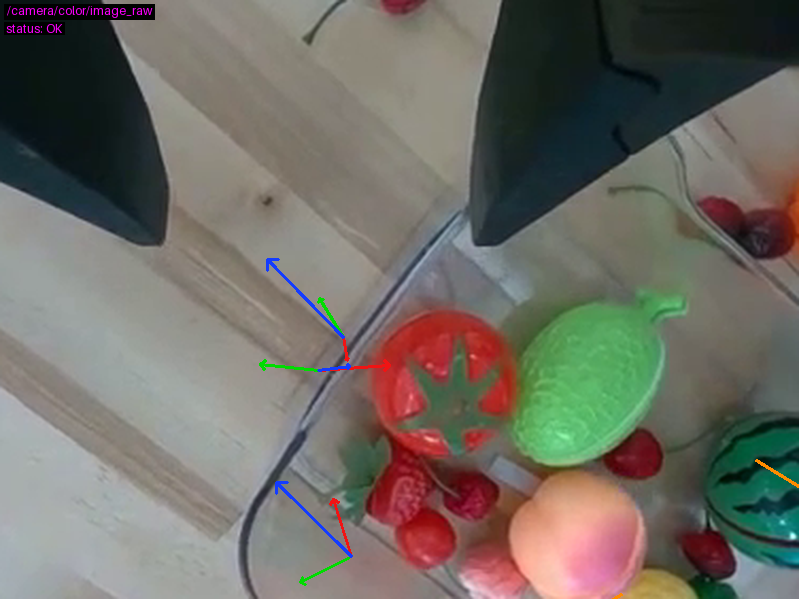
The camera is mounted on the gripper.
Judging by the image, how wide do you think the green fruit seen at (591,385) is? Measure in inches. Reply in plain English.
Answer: About 2.0 in across.
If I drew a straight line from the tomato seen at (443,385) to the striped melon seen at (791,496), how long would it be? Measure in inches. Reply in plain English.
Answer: approx 5.8 in
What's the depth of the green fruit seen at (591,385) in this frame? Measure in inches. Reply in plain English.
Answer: The green fruit seen at (591,385) sits about 9.9 in away.
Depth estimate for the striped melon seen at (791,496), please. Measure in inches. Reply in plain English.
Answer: 10.4 in.
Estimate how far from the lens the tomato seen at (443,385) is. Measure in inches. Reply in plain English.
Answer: It's roughly 9.4 in from the lens.
